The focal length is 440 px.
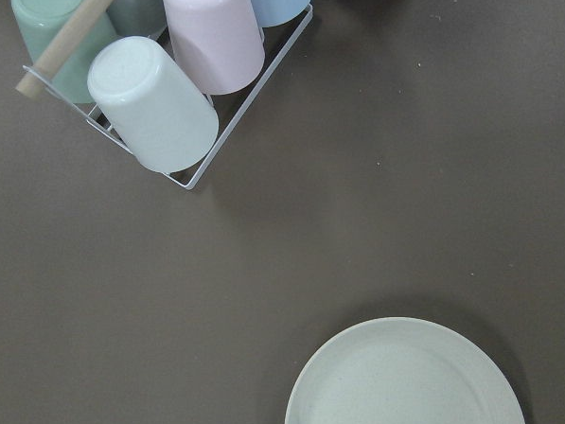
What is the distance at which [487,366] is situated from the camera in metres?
0.380

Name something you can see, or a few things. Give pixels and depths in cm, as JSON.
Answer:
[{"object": "cup rack", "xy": [189, 185], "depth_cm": 43.8}]

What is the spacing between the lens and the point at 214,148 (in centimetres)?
44.2

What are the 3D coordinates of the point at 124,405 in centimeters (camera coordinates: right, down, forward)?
(-14.9, 18.3, 41.3)

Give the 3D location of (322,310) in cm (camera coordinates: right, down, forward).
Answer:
(3.7, 9.3, 41.5)

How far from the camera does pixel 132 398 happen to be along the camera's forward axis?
0.413m

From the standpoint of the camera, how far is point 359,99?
1.465 feet

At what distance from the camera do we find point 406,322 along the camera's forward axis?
38.5cm

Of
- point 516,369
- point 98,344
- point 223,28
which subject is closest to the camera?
point 223,28

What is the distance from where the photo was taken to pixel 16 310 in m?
0.436

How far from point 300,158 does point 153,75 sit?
7.34 inches

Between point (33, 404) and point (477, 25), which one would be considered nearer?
point (33, 404)

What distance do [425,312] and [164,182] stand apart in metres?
0.284

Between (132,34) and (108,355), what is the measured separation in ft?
0.976

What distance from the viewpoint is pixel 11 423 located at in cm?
41.7

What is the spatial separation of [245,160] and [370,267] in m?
0.162

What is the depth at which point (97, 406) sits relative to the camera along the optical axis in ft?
1.359

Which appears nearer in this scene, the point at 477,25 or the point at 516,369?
the point at 516,369
